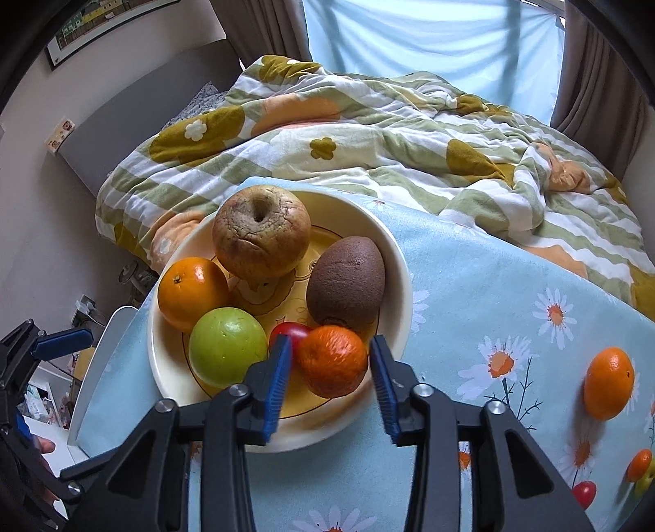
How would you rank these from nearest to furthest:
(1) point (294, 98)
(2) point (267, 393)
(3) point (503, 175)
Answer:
(2) point (267, 393)
(3) point (503, 175)
(1) point (294, 98)

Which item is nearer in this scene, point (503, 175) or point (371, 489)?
point (371, 489)

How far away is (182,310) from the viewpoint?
0.487 ft

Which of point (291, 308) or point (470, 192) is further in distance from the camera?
point (470, 192)

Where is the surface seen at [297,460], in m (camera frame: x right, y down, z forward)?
(-0.020, 0.119, 0.134)

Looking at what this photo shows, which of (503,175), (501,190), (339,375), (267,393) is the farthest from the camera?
(503,175)

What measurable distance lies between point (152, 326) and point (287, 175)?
49.4 centimetres

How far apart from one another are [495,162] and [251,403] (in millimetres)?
713

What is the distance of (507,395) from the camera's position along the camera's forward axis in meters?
0.128

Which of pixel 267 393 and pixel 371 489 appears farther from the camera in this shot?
pixel 371 489

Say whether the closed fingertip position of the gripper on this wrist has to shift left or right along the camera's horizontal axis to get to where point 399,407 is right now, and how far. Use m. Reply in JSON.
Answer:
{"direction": "right", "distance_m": 0.021}

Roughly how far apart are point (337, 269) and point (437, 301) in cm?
8.2

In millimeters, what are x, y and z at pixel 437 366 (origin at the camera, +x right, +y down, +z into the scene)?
(74, 58, 151)

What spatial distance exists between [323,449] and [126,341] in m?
0.211

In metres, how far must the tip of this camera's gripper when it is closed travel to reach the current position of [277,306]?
0.070

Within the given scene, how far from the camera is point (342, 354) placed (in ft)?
0.371

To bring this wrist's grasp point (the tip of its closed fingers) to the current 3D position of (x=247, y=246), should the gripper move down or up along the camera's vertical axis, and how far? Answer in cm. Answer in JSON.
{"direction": "up", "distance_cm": 5.7}

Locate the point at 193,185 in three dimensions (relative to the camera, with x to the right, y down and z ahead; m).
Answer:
(-0.371, -0.259, 0.585)

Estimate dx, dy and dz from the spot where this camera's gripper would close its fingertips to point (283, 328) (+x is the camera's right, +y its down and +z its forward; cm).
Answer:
(-2.8, -0.7, 1.8)

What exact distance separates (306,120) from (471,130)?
1.672 feet

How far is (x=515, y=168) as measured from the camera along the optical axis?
1.382 ft

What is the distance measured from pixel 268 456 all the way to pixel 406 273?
0.499 ft

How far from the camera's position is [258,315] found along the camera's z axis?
7.23 inches

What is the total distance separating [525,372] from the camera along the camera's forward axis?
0.433ft

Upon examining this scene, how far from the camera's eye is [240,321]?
136mm

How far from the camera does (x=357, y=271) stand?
14.7 cm

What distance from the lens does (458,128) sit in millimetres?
604
